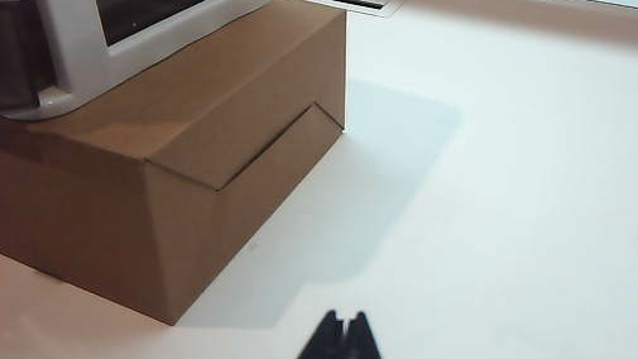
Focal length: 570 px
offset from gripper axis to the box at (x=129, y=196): Left: 9.7 centimetres and down: 6.1 centimetres.
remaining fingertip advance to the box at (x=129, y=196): 10.7 centimetres.
